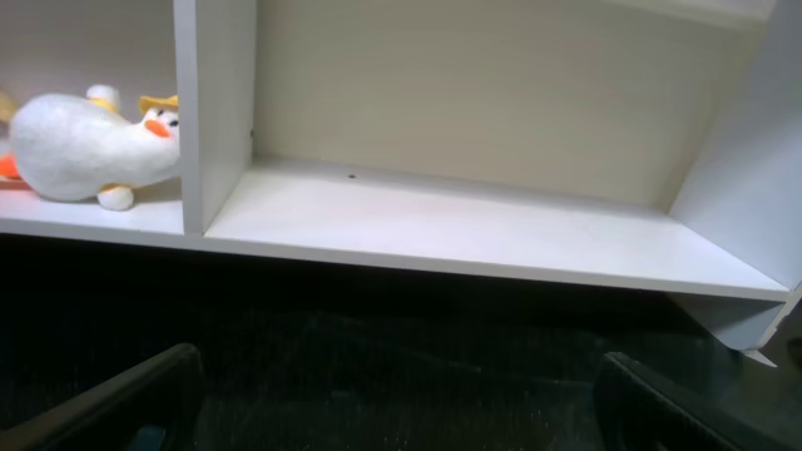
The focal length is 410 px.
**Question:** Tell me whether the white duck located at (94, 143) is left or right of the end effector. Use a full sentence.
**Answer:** For alignment with the white duck located at (94, 143), the direction of travel is left.

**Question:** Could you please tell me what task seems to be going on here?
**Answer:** A gripper seems to be facing a shelf, perhaps to pick something up or put something down, though the exact task isn't clear.

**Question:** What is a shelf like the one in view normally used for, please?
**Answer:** It is normally used for storing or displaying things.

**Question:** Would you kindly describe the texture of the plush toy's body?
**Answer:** Soft and fuzzy

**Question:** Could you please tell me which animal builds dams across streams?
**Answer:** The beaver

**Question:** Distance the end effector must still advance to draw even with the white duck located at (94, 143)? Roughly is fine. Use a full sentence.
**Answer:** Ignoring sideways offset, the white duck located at (94, 143) is ahead of the fingertips along the tool axis by 210 millimeters.

